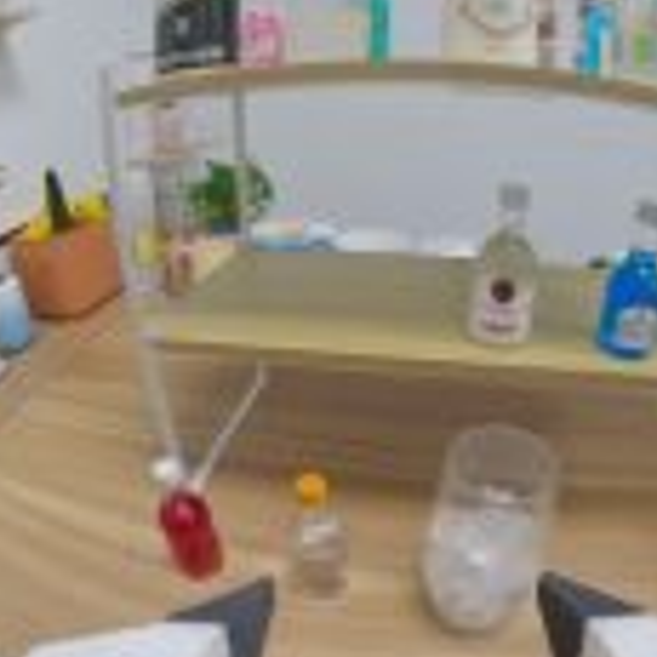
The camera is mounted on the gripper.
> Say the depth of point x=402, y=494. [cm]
approximately 40.3 centimeters
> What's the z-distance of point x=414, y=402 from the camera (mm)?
approximately 524 millimeters
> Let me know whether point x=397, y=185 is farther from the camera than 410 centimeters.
no
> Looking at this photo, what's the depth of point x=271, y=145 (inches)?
approximately 81.9 inches
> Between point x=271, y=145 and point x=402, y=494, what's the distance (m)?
approximately 1.950 meters
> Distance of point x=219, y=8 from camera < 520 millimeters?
yes
